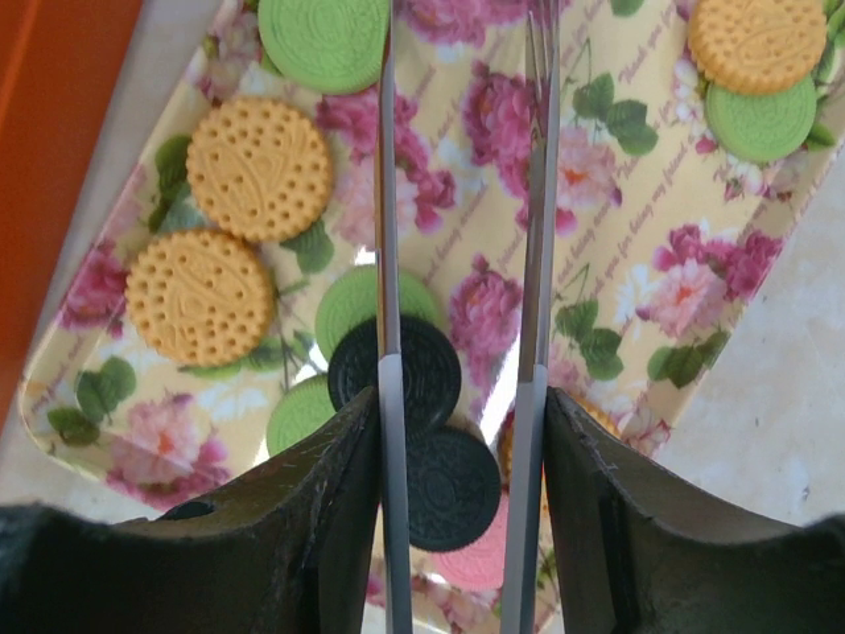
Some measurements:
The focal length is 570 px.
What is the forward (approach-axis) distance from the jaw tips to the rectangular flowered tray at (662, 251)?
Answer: 3.4in
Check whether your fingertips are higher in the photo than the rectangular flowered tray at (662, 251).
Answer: no
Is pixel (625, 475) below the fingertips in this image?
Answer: yes
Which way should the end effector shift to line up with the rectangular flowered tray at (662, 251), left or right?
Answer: right
